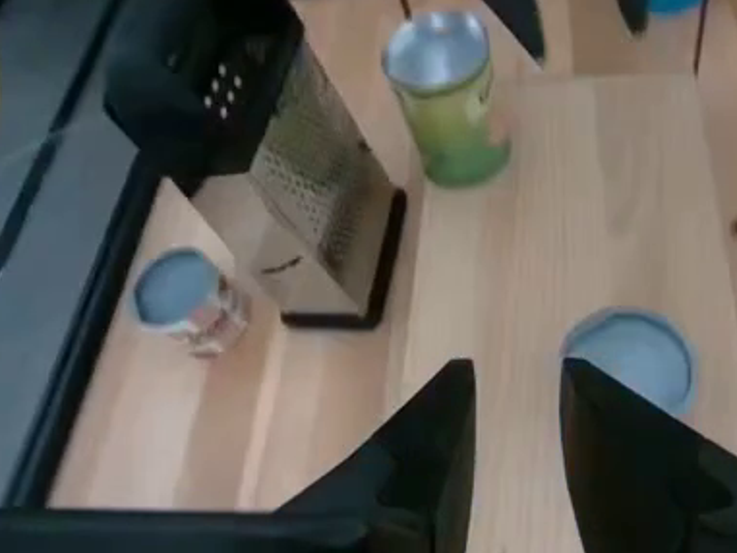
Q: how to center the jaws on the grater? left or right, up or down, how much
(in meters) Roughly is fine. Digits only. Use signs: + is right and up.
A: (-0.12, +0.03)
Q: gripper to the can at pixel 436,57: go left or go right?
A: left
Q: How far forward until the jaws are level with the grater? (in meters) Roughly is fine. Digits only.
A: 0.22
Q: How far does the TCP still need to travel forward to reach the level of the can at pixel 436,57? (in meters) Roughly is fine. Digits only.
A: 0.31
Q: How far should the fingers shift up or down, in the wrist frame, to be in line with the can at pixel 436,57? (in meters) Roughly is fine. Digits only. Use signs: + is up.
A: +0.05
